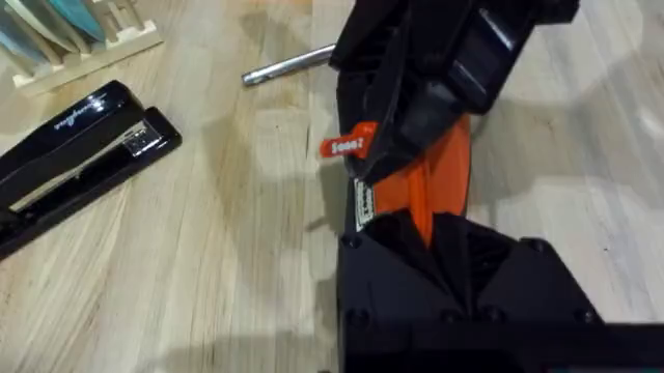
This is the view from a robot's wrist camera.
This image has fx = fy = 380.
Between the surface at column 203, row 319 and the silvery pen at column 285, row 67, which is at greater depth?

The silvery pen at column 285, row 67

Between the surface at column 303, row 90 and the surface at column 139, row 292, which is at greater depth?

The surface at column 303, row 90

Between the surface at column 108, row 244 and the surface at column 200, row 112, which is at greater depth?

The surface at column 200, row 112

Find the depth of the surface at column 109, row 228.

28 cm

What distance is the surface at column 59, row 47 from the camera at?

32 cm

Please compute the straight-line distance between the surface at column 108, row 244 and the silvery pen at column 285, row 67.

20 cm

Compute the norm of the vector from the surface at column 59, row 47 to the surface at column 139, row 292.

22 cm

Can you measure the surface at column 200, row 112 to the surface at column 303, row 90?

9 cm

